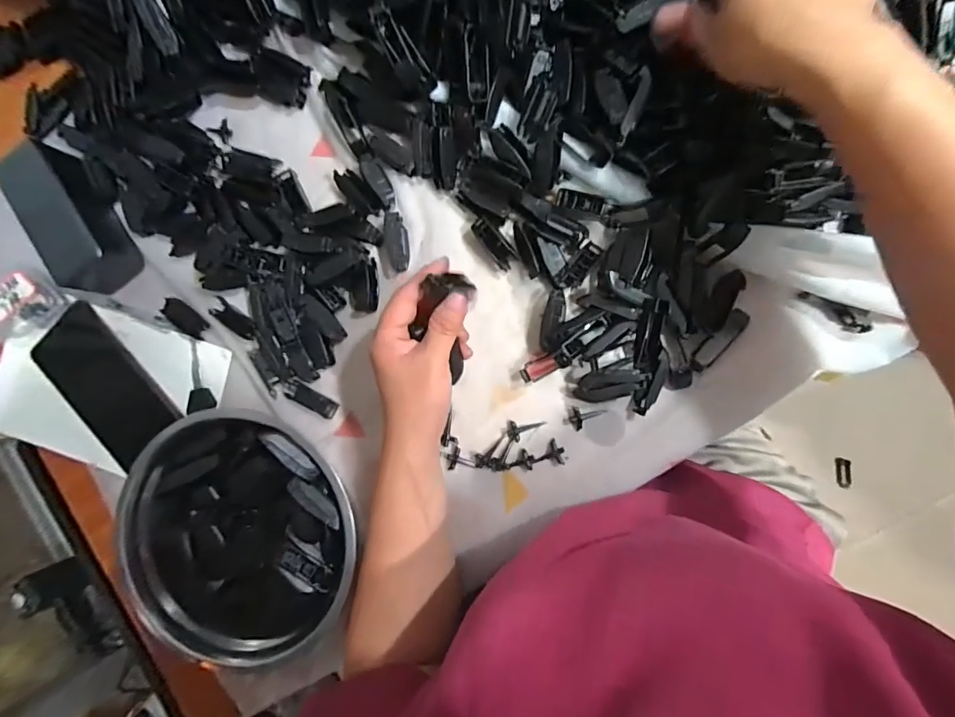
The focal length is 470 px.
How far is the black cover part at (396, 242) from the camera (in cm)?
41.0
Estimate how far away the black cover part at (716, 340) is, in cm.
37.2
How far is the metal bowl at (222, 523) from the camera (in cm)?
40.0
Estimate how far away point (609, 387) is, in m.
0.370
